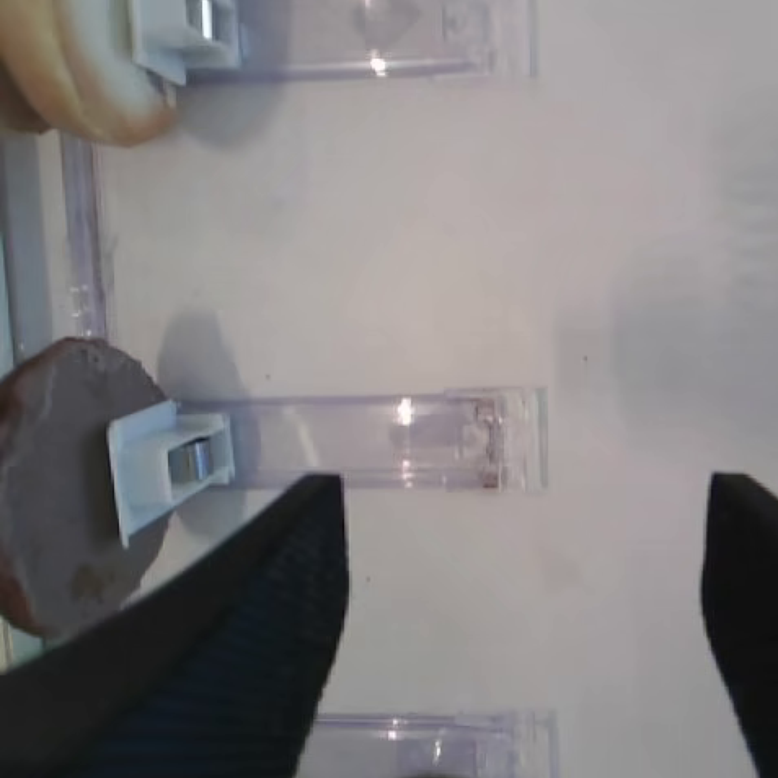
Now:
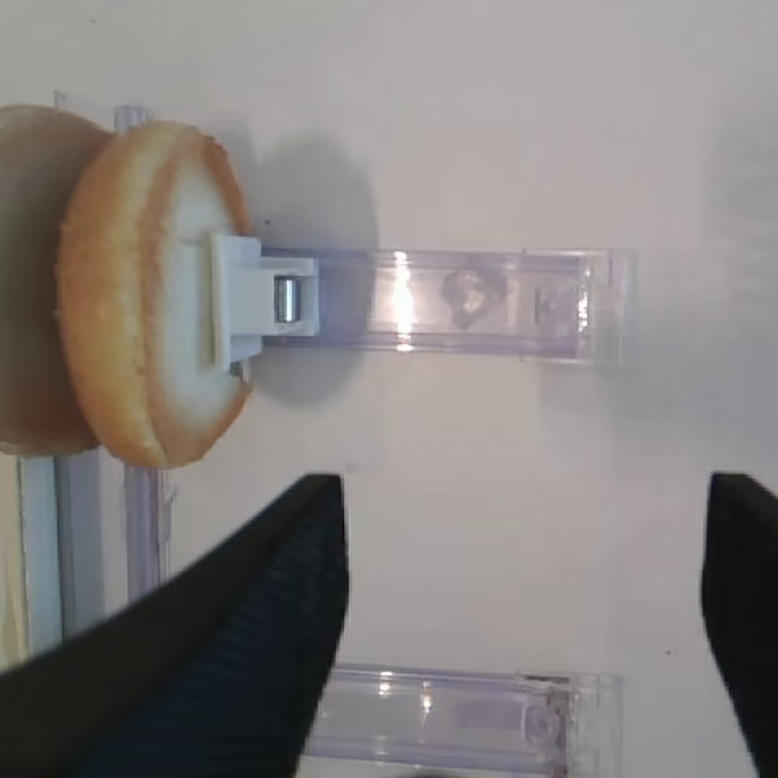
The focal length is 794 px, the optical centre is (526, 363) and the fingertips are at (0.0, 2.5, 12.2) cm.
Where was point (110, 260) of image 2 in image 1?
out of view
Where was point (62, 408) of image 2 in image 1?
out of view
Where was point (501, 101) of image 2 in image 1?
out of view
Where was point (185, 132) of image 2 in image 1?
out of view
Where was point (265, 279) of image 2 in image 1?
out of view
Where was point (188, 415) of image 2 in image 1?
[107, 85]
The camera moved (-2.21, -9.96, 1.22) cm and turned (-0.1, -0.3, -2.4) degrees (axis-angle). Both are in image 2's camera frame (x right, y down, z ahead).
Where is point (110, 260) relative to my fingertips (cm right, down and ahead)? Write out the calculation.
In image 1: out of view, so can't triangulate
Estimated depth ≈ 17.8 cm
Right of the camera = (x - centre x) · depth / focal length = (110 - 526) · 17.8 / 794 = -9.3 cm
Down from the camera = (y - centre y) · depth / focal length = (260 - 363) · 17.8 / 794 = -2.3 cm
Offset = (right, down, depth) - fingertips = (-9.3, -2.3, 17.8) - (0.0, 2.5, 12.2) = (-9.3, -4.8, 5.6) cm
Is that point where the fingertips would close? no
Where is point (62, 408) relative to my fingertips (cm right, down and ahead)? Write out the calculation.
In image 1: out of view, so can't triangulate
Estimated depth ≈ 21.0 cm
Right of the camera ≈ -12.1 cm
Down from the camera ≈ 1.2 cm
Offset = (right, down, depth) - fingertips = (-12.1, 1.2, 21.0) - (0.0, 2.5, 12.2) = (-12.1, -1.3, 8.8) cm
Is that point where the fingertips would close? no
